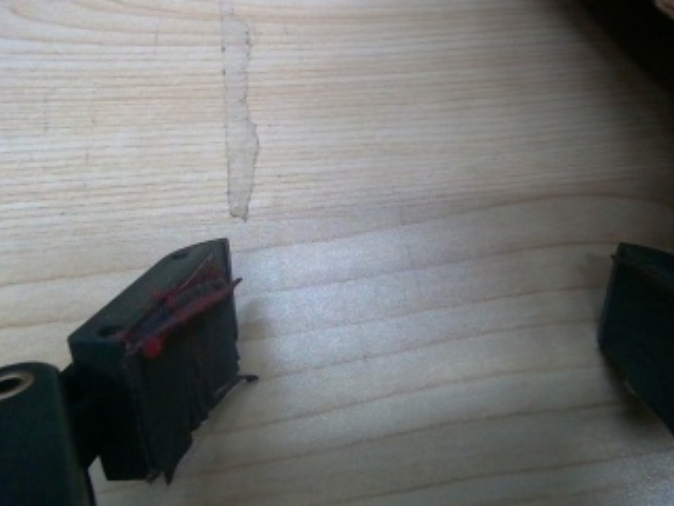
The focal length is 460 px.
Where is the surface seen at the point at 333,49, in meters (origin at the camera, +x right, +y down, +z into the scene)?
(-0.001, -0.062, 0.141)

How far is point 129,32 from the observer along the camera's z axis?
149 millimetres

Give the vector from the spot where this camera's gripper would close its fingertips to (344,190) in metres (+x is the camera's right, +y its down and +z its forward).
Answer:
(-0.018, -0.023, 0.005)

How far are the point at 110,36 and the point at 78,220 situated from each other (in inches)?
2.66

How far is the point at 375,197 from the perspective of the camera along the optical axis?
4.55 inches

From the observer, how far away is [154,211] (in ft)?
0.387

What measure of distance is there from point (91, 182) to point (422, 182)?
8.5cm

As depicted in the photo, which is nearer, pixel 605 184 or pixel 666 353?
pixel 666 353

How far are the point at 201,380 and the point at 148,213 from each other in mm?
56

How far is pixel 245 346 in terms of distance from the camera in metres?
0.100

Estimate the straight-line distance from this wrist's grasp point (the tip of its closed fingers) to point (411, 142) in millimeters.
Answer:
39

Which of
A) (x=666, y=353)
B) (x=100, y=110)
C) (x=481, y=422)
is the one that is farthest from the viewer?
(x=100, y=110)

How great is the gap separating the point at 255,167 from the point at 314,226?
0.96 inches

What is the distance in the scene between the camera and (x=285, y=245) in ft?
0.365

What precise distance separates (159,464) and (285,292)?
0.046 meters

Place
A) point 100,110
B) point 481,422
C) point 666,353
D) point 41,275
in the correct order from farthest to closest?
point 100,110, point 41,275, point 481,422, point 666,353

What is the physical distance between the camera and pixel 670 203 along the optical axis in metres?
0.109

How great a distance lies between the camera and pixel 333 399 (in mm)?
94

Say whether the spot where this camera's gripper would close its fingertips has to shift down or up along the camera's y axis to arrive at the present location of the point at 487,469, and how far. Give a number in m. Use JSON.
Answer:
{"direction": "down", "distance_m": 0.034}

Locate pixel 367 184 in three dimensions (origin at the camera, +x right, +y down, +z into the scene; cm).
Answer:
(0.8, -1.8, 11.7)

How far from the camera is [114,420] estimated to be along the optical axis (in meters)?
0.064

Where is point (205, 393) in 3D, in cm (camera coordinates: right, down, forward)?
(-2.2, 2.3, 7.9)

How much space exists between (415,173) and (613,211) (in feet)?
0.166

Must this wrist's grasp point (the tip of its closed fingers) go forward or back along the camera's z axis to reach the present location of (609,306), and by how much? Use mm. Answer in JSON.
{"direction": "back", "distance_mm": 28}

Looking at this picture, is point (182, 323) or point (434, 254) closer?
point (182, 323)

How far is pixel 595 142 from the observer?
119 millimetres
